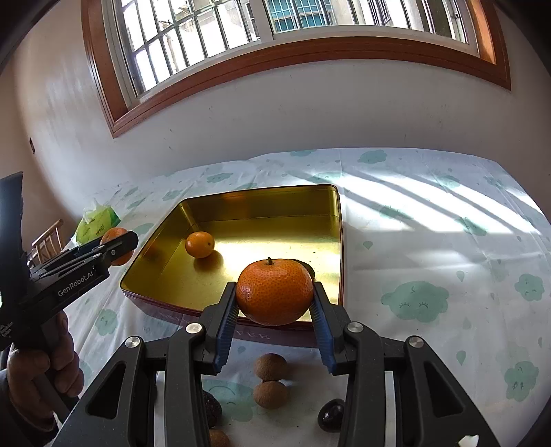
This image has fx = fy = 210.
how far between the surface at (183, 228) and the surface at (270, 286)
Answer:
0.261 m
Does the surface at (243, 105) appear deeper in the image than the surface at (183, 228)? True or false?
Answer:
true
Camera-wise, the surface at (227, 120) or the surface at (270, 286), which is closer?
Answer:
the surface at (270, 286)
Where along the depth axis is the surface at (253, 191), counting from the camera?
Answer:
0.278 m
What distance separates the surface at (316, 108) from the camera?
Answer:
0.489 m
